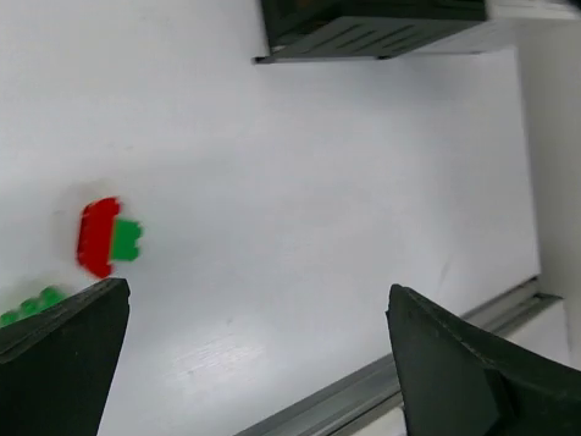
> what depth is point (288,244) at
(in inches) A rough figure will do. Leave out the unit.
19
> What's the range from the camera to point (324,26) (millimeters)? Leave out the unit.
384
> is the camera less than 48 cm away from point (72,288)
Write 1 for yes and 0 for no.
1
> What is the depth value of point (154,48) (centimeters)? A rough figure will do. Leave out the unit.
41
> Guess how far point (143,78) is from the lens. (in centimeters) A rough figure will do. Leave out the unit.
40
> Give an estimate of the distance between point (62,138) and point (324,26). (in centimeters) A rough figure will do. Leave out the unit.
22
